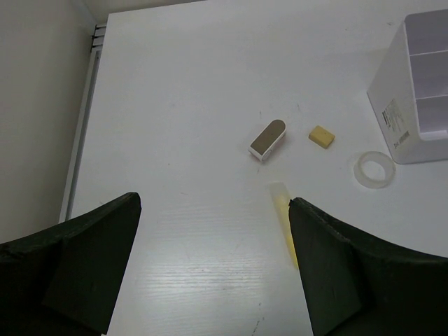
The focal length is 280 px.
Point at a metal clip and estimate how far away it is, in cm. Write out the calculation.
Position in the image: (268, 139)
Opposite edges: (254, 156), (284, 122)
Apparent span = √((284 - 254)² + (156 - 122)²) = 45 px
True span ≈ 6.5 cm
Distance = focal length · true span / apparent span = 280 · 6.5 / 45 = 40.4 cm
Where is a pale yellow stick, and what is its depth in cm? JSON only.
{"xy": [282, 203], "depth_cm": 39.0}
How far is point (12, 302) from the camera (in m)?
0.063
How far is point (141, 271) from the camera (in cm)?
36.9
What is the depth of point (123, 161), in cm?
44.5
